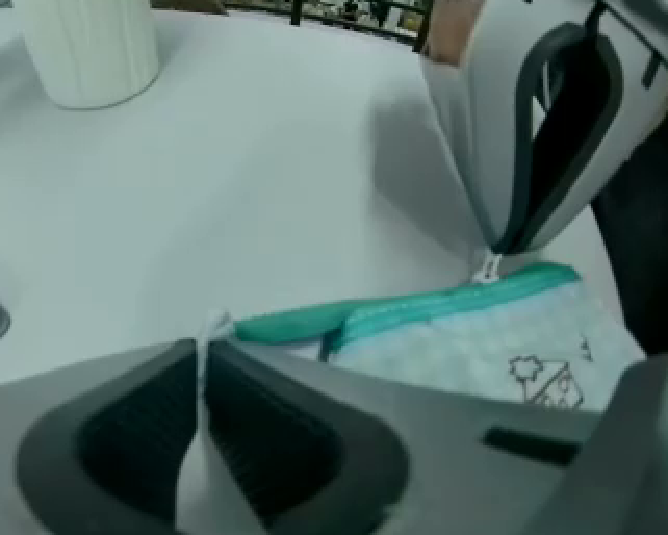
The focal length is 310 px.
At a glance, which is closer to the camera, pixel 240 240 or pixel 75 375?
pixel 75 375

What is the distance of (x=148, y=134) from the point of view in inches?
5.58

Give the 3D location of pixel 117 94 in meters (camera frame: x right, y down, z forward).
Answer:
(-0.128, -0.105, 0.141)

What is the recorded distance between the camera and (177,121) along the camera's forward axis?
0.152 m

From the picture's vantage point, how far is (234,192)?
141mm

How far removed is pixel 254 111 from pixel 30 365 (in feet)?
0.580

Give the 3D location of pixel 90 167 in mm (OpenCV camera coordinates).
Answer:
(-122, -47, 122)

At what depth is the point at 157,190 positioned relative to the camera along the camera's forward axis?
128mm

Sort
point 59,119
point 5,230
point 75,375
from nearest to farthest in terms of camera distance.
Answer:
point 75,375 < point 5,230 < point 59,119

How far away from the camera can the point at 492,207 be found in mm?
126

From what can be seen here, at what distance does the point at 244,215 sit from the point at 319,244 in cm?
3.6

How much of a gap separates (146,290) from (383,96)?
0.661 ft

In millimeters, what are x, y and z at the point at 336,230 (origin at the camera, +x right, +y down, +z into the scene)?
(1, -17, 147)

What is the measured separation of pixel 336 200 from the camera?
0.155m

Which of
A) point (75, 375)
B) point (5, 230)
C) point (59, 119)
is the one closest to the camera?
point (75, 375)

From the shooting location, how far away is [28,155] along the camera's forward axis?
4.37 inches

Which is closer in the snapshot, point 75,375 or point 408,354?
point 75,375

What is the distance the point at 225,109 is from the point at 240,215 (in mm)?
82

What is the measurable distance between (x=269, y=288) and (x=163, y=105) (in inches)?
5.33

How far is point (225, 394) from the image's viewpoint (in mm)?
101

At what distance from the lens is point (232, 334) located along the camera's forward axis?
0.391 feet

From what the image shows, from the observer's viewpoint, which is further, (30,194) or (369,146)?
(369,146)

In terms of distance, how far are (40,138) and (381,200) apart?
20.1 centimetres
